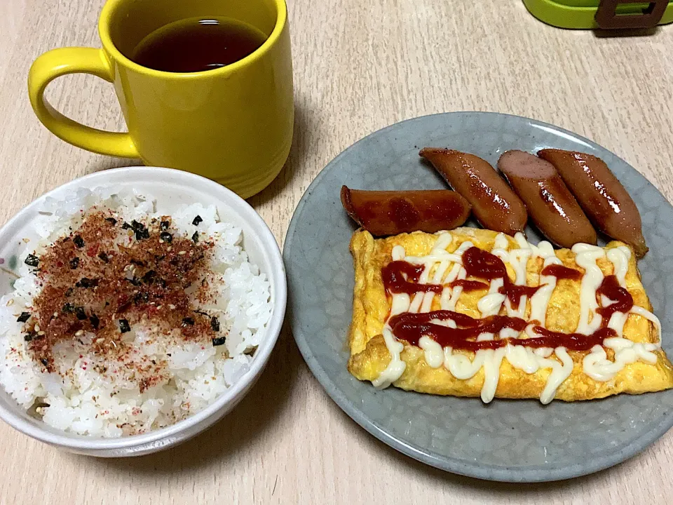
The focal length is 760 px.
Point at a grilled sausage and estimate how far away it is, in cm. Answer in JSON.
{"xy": [406, 210], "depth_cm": 37.6}
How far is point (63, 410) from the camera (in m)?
0.302
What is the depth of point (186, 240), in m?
0.335
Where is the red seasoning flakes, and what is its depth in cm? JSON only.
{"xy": [120, 290], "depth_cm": 32.0}
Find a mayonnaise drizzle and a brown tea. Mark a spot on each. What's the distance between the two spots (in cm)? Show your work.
Mayonnaise drizzle: at (538, 312), depth ≈ 35.1 cm
Brown tea: at (198, 44), depth ≈ 36.9 cm
Gap in the image plane ≈ 20.4 cm
Depth gap = 36.9 - 35.1 = 1.8 cm
Total distance = √(gap in the image plane² + depth gap²) = √(20.4² + 1.8²) = 20.5 cm
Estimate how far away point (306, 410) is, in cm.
35.0
